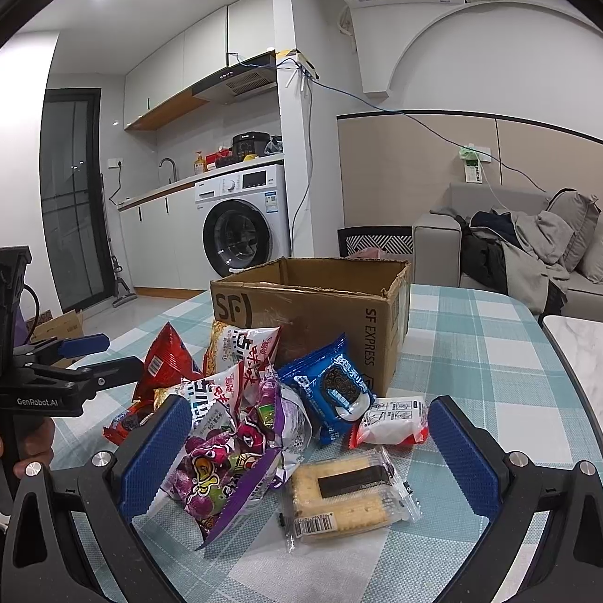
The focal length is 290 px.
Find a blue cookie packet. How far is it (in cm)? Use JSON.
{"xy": [326, 378], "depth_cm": 21.5}
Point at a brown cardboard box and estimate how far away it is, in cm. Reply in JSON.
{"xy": [320, 298], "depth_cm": 24.2}
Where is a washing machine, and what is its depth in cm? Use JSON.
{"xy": [243, 212], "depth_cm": 144.7}
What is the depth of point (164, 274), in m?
2.108
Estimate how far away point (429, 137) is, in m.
1.386
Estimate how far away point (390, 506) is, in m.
0.146
